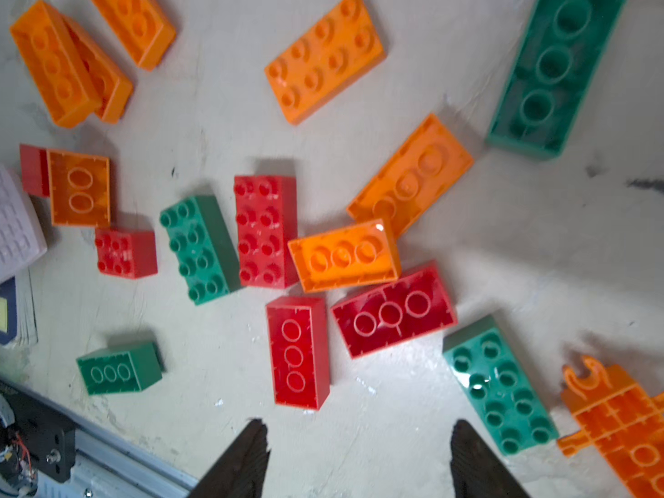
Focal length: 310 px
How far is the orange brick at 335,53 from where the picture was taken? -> around 16.0 cm
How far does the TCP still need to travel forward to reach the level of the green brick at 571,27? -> around 9.6 cm
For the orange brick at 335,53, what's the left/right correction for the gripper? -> left 1.0 cm
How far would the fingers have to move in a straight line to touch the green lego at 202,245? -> around 16.2 cm
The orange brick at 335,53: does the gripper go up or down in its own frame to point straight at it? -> up
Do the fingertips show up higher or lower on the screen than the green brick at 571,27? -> lower
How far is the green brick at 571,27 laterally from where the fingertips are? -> right 9.1 cm
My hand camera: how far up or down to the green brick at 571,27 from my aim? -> up 11.5 cm
